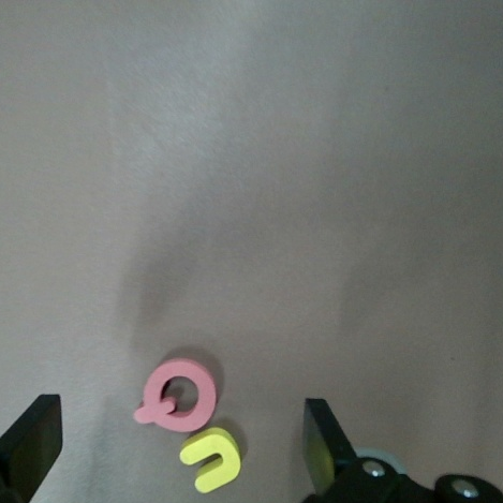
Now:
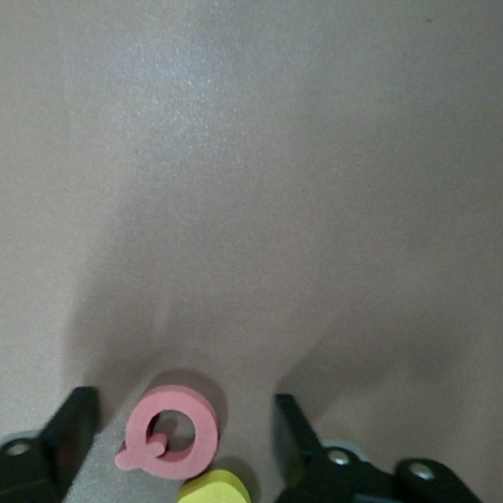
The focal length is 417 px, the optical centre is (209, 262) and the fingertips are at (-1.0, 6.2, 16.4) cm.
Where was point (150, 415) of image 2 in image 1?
[164, 379]
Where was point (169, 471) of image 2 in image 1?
[177, 425]
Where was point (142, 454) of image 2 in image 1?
[156, 410]
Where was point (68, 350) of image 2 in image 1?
[100, 327]
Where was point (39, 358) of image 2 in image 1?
[76, 335]
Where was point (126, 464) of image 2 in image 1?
[143, 419]
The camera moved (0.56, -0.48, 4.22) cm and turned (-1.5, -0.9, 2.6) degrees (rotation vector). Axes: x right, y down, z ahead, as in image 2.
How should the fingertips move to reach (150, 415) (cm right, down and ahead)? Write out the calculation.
Match in image 1: (164, 379)
Lens distortion: small
With the camera's turn undone = (164, 379) rotated by (1.5, 0.9, -2.6) degrees = (176, 369)
Parallax in y = 369 - 415 = -46 px
Pixels from centre = 369 - 262 = 107 px
Depth = (focal length * move down - pixels from centre * move ahead) / parallax = (417 * (-0.48) - 107 * 4.22) / (-46) = (-200.16 - 451.54) / (-46) = -651.7 / (-46) = 14.2 cm
Right of the camera = (x - centre x) * depth / focal length = (150 - 209) * 14.2 / 417 = -2.0 cm
Down from the camera = (y - centre y) * depth / focal length = (415 - 262) * 14.2 / 417 = 5.2 cm
From the fingertips = (right, down, depth) - fingertips = (-2.0, 5.2, 14.2) - (-1.0, 6.2, 16.4) = (-1.0, -1.0, -2.2) cm
Between the fingers? maybe
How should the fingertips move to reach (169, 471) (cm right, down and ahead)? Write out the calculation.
Match in image 1: (177, 425)
Lens distortion: small
With the camera's turn undone = (177, 425) rotated by (1.5, 0.9, -2.6) degrees = (191, 414)
Parallax in y = 414 - 471 = -57 px
Pixels from centre = 414 - 262 = 152 px
Depth = (focal length * move down - pixels from centre * move ahead) / parallax = (417 * (-0.48) - 152 * 4.22) / (-57) = (-200.16 - 641.44) / (-57) = -841.6 / (-57) = 14.8 cm
Right of the camera = (x - centre x) * depth / focal length = (169 - 209) * 14.8 / 417 = -1.4 cm
Down from the camera = (y - centre y) * depth / focal length = (471 - 262) * 14.8 / 417 = 7.4 cm
From the fingertips = (right, down, depth) - fingertips = (-1.4, 7.4, 14.8) - (-1.0, 6.2, 16.4) = (-0.4, 1.2, -1.6) cm
Between the fingers? maybe
